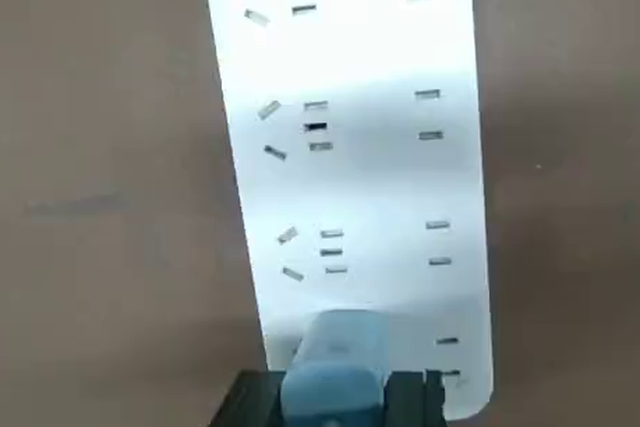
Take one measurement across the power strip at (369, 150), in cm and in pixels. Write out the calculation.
Real size ≈ 7.9 cm
Edge pixels: (234, 159), (480, 144)
Apparent size = √((480 - 234)² + (159 - 144)²) = 246 px
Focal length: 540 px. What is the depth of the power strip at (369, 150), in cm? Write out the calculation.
Distance = focal length × real size / apparent size = 540 × 7.9 / 246 = 17.3 cm
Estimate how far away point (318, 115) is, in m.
0.17
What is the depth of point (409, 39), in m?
0.16
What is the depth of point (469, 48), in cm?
16.4
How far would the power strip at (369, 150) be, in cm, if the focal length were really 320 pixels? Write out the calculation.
Distance = focal length × real size / apparent size = 320 × 7.9 / 246 = 10.3 cm
